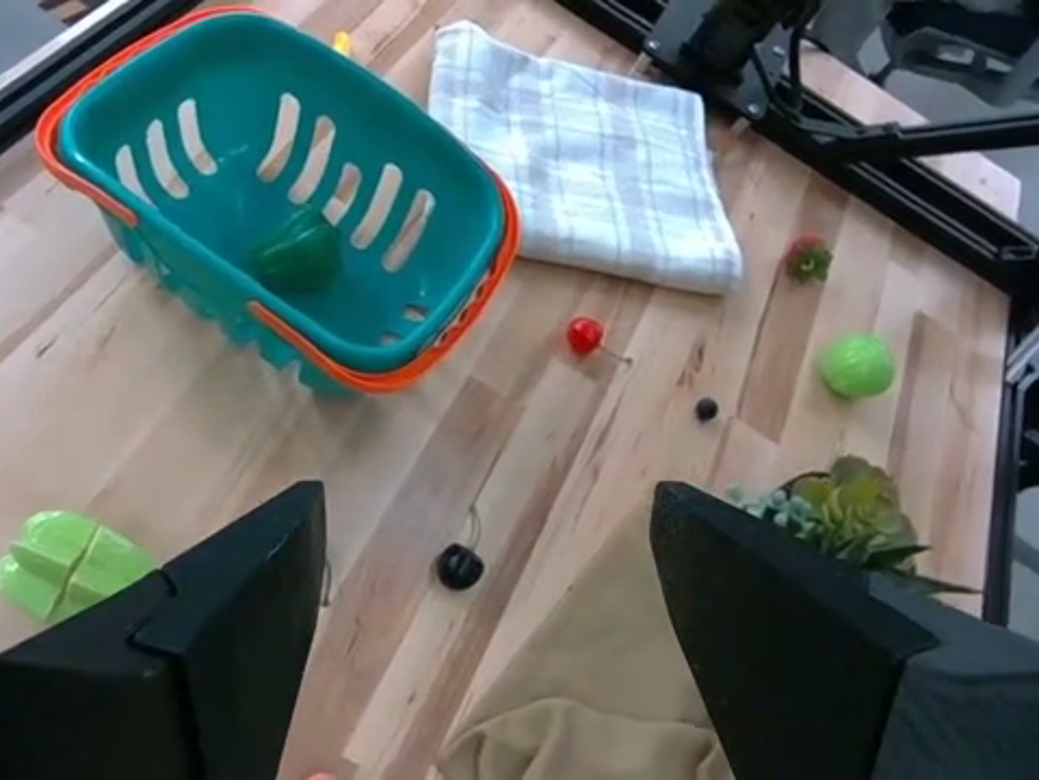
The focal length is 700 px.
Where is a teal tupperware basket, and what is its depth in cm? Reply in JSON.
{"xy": [230, 126], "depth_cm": 44.4}
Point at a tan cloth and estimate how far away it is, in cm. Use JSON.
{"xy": [592, 707], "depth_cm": 39.3}
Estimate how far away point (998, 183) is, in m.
0.74
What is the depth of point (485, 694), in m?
0.38
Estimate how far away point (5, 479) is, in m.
0.36
